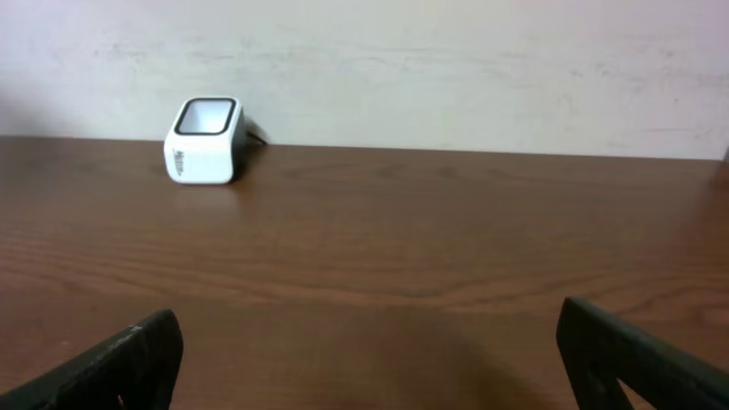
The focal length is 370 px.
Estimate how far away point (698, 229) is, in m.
0.426
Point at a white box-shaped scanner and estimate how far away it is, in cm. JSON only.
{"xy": [201, 136], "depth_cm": 48.1}
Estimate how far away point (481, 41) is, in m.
0.520
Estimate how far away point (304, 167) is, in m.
0.548
